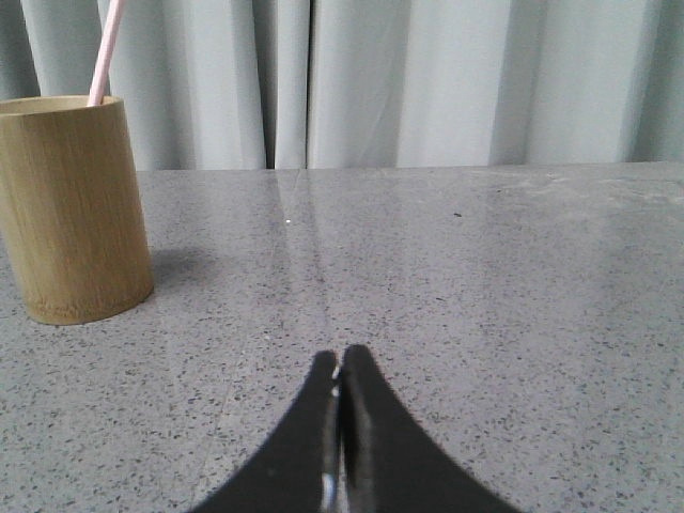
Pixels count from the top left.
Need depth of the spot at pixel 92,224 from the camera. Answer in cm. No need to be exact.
Measured from the camera, the spot at pixel 92,224 is 31 cm away.
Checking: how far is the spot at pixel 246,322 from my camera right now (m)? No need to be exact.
The spot at pixel 246,322 has a depth from the camera of 0.33 m.
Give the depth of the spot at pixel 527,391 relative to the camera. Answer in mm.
Measured from the camera, the spot at pixel 527,391 is 262 mm away.
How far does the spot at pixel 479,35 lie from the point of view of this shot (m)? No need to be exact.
The spot at pixel 479,35 is at a depth of 0.63 m.
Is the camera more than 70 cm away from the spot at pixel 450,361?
No
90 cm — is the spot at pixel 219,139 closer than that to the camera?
Yes
